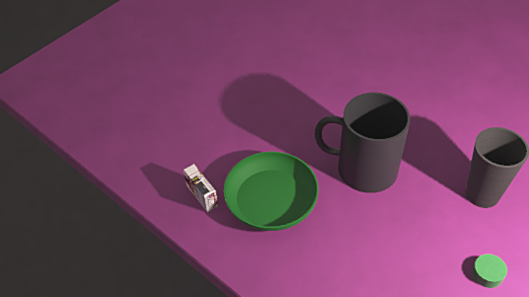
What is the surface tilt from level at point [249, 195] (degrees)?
0
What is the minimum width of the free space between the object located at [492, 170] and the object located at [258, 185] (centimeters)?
20
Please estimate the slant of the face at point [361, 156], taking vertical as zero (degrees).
0
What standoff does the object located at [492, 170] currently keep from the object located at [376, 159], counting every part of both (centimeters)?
8
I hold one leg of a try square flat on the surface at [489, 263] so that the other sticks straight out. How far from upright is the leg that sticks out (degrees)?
0
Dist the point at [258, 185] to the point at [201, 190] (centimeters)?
9
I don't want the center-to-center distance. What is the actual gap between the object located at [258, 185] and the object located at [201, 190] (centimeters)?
1
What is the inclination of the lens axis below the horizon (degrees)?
50
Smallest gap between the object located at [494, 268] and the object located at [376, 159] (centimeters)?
16
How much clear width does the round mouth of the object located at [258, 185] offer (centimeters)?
12
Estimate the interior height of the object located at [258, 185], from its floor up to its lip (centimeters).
2
